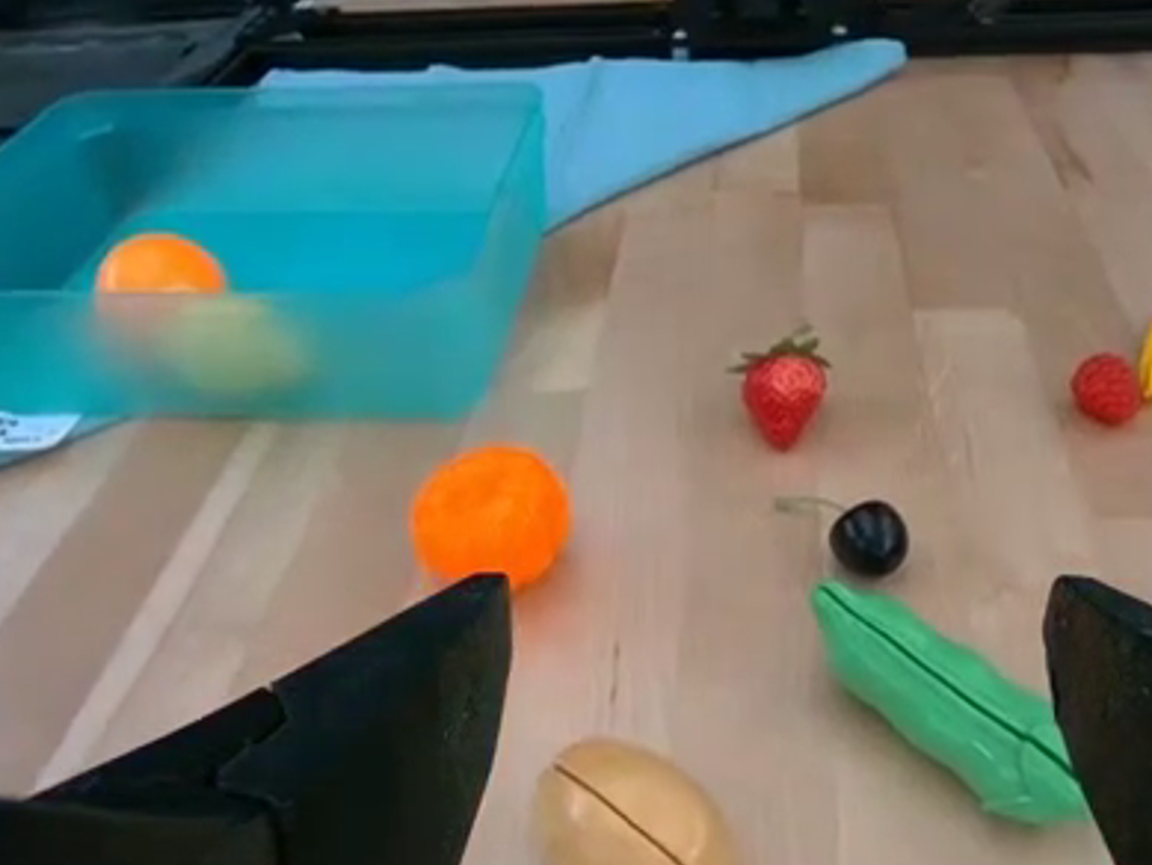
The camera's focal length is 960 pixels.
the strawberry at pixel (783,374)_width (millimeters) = 32
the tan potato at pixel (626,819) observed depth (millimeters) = 221
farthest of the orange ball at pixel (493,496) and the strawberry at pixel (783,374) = strawberry
